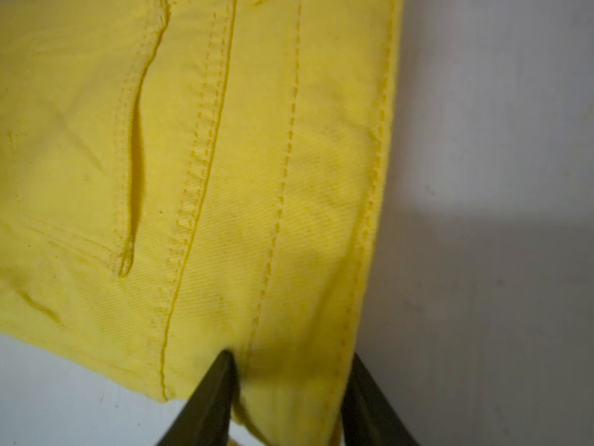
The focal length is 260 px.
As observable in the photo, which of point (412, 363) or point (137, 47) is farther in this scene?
point (137, 47)

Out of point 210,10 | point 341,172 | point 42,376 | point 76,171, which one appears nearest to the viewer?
point 341,172

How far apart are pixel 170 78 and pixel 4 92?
157 mm

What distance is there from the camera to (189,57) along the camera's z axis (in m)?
0.10

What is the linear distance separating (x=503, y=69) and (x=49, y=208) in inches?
8.09

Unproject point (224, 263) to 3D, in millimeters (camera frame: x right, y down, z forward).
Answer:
(-27, 14, 94)

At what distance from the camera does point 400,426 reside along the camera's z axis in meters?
0.07

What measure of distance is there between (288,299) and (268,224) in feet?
0.08

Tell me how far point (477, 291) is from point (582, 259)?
0.088 feet

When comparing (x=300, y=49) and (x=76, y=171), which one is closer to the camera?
(x=300, y=49)

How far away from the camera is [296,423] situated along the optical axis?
0.08 m

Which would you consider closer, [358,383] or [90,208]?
[358,383]

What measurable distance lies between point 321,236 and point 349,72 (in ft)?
0.16

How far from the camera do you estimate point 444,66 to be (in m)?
0.09

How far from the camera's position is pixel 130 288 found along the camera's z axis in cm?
10.9

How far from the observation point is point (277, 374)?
3.34 inches

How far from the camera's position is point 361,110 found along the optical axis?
8.0 cm

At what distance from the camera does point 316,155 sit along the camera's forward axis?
0.269 feet

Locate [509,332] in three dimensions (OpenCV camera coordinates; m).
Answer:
(0.064, 0.031, 0.084)

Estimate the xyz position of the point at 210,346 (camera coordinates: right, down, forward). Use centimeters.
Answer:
(-3.2, 4.3, 9.6)

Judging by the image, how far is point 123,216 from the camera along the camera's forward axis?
110 millimetres

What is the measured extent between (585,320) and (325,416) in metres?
0.08

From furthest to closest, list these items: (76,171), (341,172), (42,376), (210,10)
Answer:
(42,376) → (76,171) → (210,10) → (341,172)
